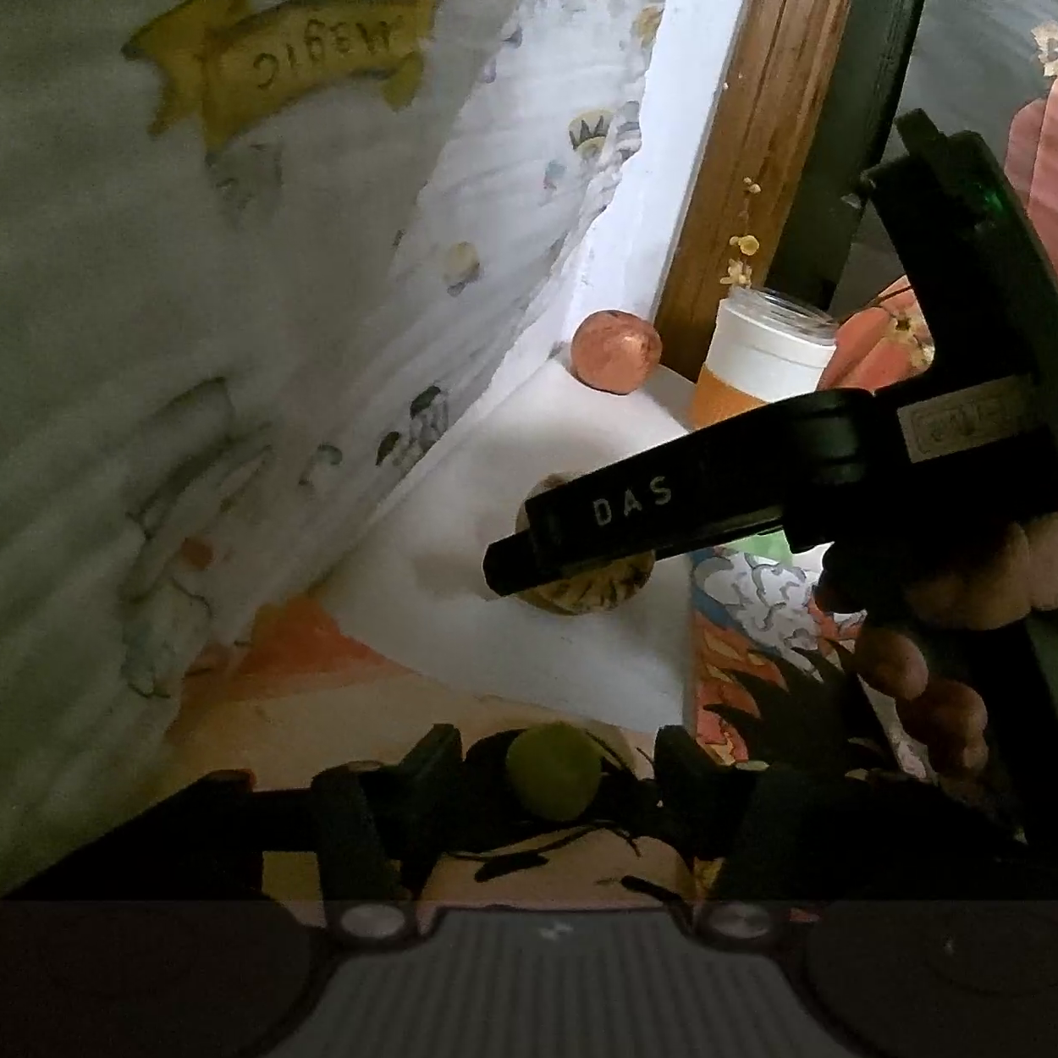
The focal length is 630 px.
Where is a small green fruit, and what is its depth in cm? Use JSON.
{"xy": [553, 771], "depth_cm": 15.7}
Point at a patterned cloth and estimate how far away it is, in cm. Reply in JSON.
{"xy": [755, 644], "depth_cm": 24.7}
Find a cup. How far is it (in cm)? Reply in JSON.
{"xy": [763, 356], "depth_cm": 36.8}
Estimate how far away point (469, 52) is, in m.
0.102
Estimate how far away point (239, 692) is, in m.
0.156
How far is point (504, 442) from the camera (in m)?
0.332
